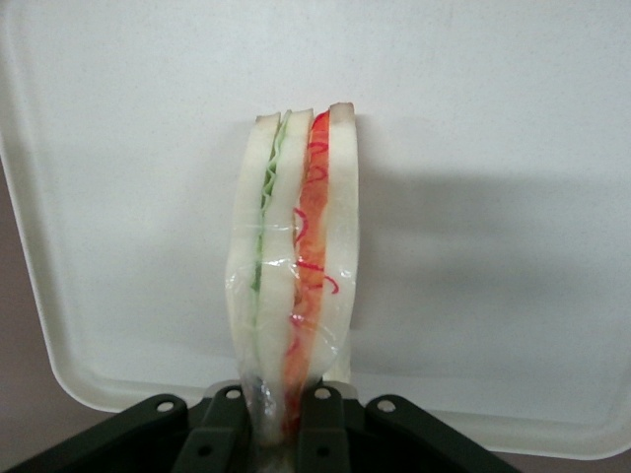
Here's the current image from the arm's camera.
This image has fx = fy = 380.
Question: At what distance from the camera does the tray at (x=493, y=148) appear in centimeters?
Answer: 19.4 cm

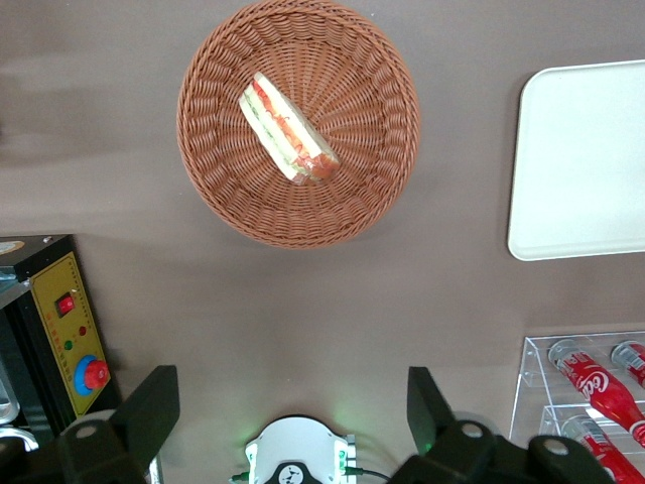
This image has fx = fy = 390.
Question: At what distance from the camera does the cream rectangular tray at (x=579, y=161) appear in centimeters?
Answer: 53.9 cm

